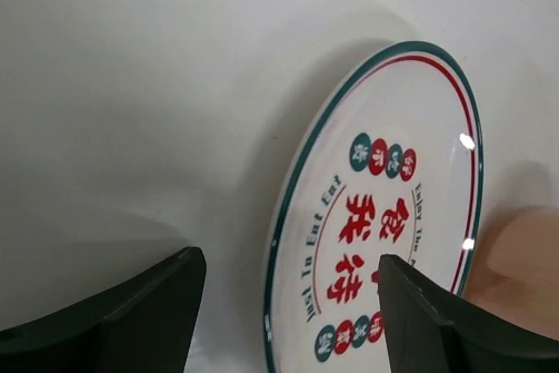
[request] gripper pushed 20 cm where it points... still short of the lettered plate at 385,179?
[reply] No.
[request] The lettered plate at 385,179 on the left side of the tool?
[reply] No.
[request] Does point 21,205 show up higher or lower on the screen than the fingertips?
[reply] Higher.
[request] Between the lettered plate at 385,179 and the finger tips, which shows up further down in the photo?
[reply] The finger tips.
